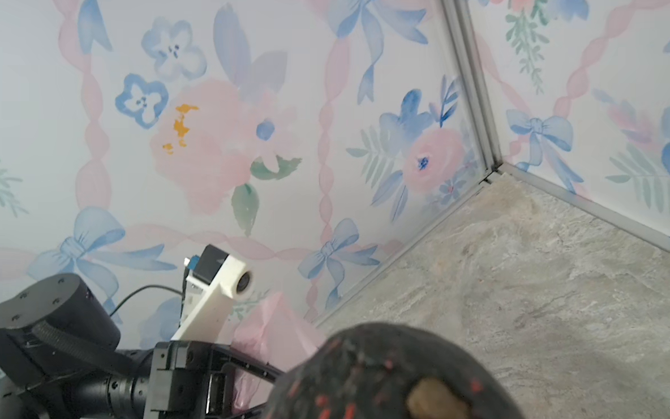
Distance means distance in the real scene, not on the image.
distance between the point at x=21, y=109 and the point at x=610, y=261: 798 mm
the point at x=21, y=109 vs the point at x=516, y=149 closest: The point at x=21, y=109
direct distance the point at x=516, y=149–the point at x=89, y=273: 773 mm
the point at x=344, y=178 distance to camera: 715 mm
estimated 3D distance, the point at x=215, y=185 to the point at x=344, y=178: 228 mm
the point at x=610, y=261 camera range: 534 mm
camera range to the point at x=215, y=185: 614 mm
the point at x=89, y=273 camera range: 588 mm
